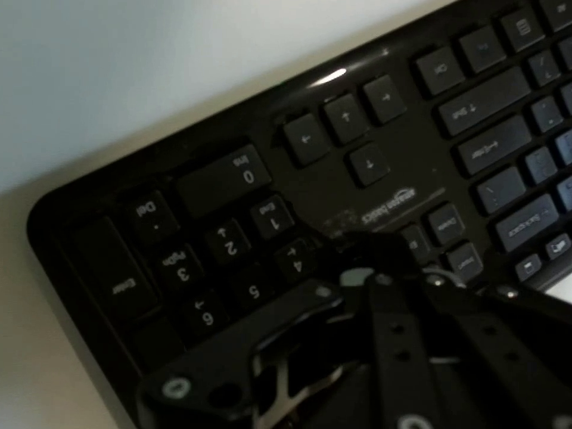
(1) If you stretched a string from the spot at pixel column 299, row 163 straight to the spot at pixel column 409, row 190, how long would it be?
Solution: 49mm
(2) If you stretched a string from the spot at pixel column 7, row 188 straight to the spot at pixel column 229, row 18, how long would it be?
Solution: 104mm
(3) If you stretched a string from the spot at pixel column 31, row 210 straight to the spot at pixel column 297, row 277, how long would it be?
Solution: 100mm
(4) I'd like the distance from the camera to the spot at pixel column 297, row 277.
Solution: 168mm
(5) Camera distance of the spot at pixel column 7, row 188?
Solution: 159mm
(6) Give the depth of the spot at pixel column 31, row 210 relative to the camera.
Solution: 161mm
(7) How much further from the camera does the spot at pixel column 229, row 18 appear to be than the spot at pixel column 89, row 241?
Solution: 23mm
